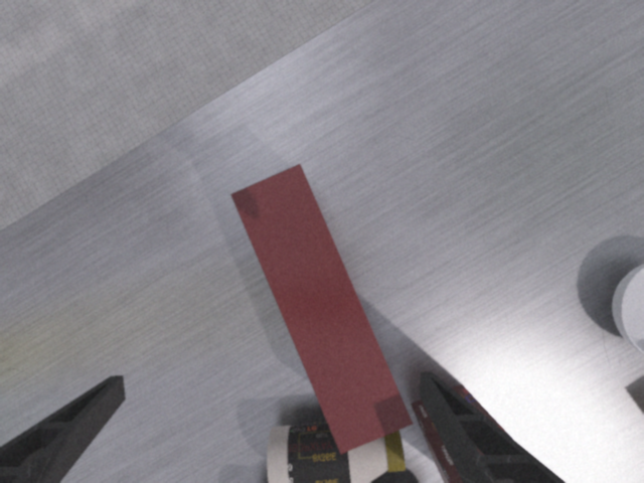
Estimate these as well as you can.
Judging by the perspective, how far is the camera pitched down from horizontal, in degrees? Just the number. 88
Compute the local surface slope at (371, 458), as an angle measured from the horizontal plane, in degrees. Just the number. 28
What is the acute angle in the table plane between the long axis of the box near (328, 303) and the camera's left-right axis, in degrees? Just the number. 67
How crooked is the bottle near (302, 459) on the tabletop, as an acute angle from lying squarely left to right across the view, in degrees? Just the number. 6
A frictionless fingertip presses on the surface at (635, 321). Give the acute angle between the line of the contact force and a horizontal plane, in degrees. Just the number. 90
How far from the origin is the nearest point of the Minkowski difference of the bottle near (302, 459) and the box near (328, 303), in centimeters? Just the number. 0.5
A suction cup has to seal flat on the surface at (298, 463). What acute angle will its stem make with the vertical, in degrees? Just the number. 19
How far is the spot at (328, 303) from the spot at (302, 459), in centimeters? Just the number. 12.5
